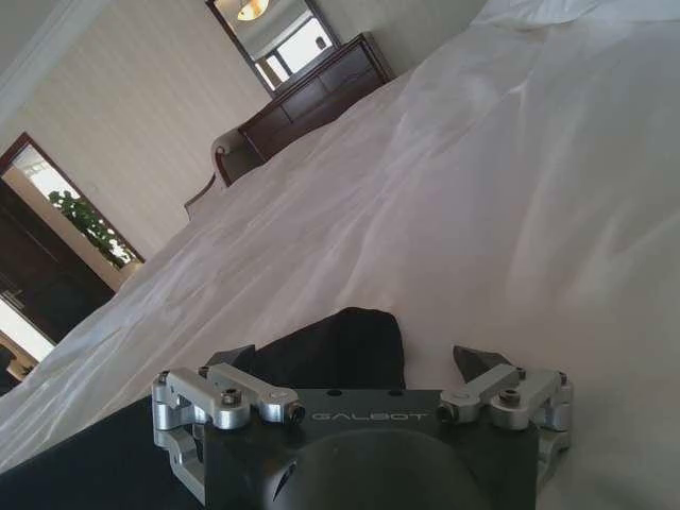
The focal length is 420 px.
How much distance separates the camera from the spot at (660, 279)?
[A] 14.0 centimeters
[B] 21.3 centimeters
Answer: [A] 14.0 centimeters
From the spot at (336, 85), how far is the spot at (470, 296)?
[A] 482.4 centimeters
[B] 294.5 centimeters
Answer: [B] 294.5 centimeters
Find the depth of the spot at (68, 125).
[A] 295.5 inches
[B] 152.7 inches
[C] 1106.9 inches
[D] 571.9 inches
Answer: [B] 152.7 inches
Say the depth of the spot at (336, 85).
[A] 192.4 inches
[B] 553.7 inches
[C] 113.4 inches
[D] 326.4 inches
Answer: [C] 113.4 inches
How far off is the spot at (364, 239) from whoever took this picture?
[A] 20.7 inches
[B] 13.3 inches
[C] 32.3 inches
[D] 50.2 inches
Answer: [B] 13.3 inches
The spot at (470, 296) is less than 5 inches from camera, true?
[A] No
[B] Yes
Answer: [A] No
